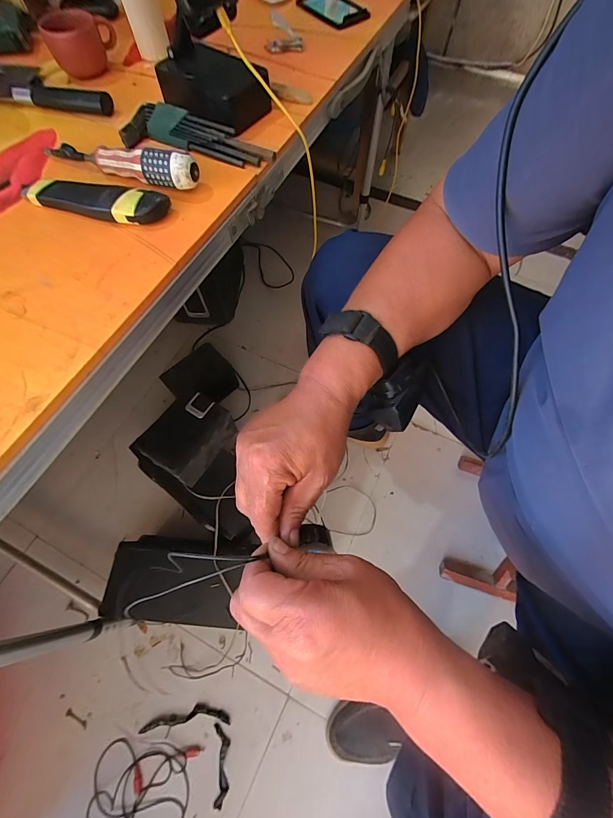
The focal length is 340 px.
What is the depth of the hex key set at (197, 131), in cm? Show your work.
Opposite edges: (120, 129), (275, 155)
Physical size across the line of sight ~ 18.1 cm
Size in pixels = sqrt((275 - 120)**2 + (155 - 129)**2) = 157 px
Distance = focal length * physical size / size in pixels = 340 * 18.1 / 157 = 39.2 cm
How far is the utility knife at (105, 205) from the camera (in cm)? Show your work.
Opposite edges: (23, 191), (169, 212)
Physical size across the line of sight ~ 14.7 cm
Size in pixels = sqrt((169 - 23)**2 + (212 - 191)**2) = 148 px
Distance = focal length * physical size / size in pixels = 340 * 14.7 / 148 = 33.8 cm
